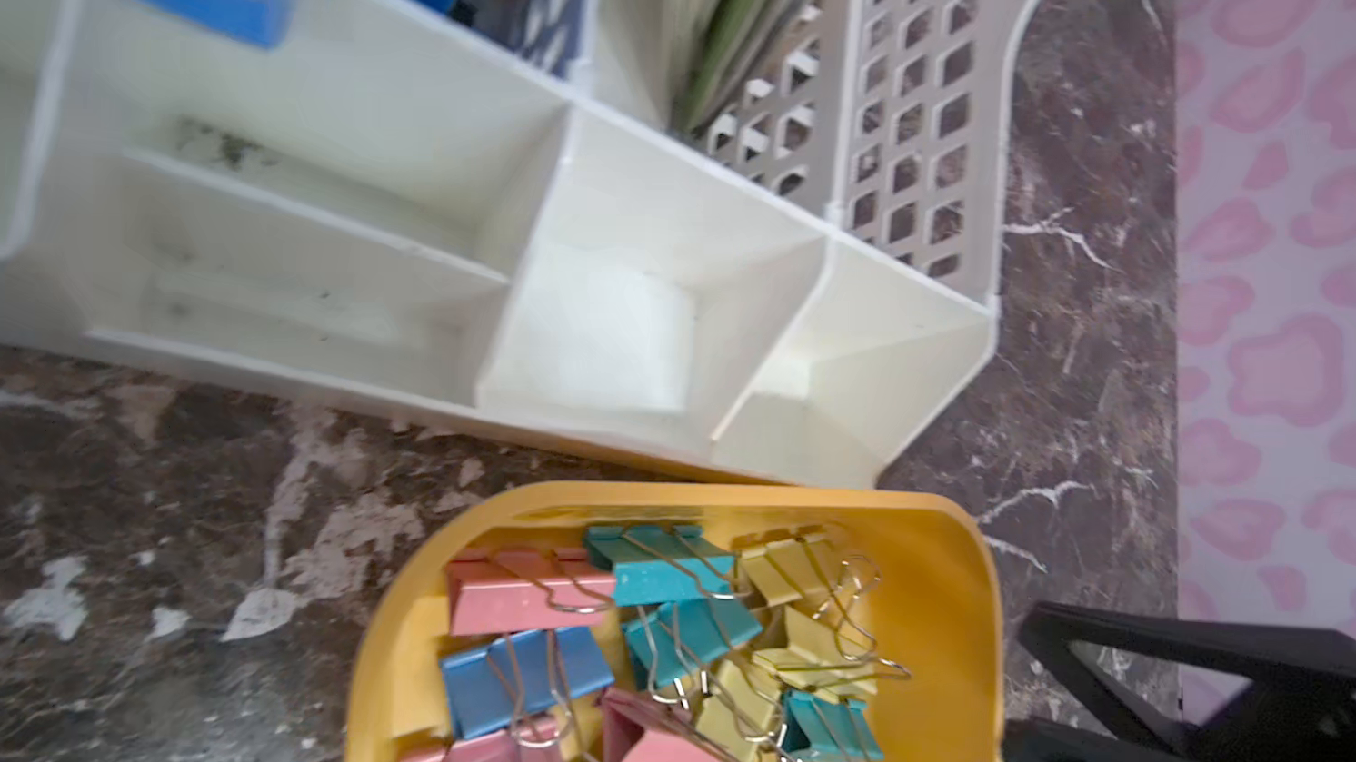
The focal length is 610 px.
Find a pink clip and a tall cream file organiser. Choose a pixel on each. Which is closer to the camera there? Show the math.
Pink clip: at (513, 588), depth ≈ 18.6 cm
Tall cream file organiser: at (77, 216), depth ≈ 10.4 cm
Comparison: 10.4 < 18.6
Closer: tall cream file organiser
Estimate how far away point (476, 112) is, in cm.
13.9
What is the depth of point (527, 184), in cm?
15.2
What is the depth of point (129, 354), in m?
0.141
